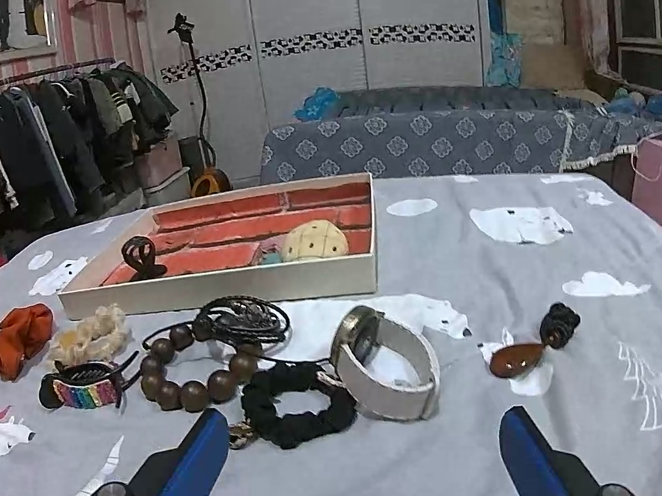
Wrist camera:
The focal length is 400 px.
Question: Quick one: tapping the brown drop bead at pixel <510, 362> to move it farther from the black scrunchie at pixel <289, 430>. right or left side, as seen in the image?
(A) right
(B) left
Answer: (B) left

Question: Knock the brown drop bead at pixel <510, 362> into the black scrunchie at pixel <289, 430>: which way does the black scrunchie at pixel <289, 430> go on camera, right or left?
(A) left
(B) right
Answer: (A) left

